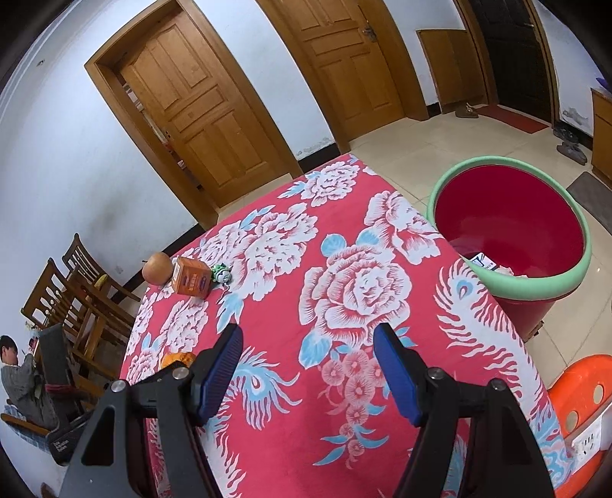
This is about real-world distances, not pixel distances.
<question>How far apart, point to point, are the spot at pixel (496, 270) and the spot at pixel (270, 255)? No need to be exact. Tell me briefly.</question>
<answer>Best guess: 40 cm.</answer>
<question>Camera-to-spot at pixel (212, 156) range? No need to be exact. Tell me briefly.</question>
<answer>It's 181 cm away.</answer>
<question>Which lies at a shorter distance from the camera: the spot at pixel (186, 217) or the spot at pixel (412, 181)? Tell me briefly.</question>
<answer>The nearer one is the spot at pixel (412, 181).</answer>
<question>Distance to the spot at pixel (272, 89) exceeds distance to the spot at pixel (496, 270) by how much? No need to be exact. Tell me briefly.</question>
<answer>Looks like 100 cm.</answer>
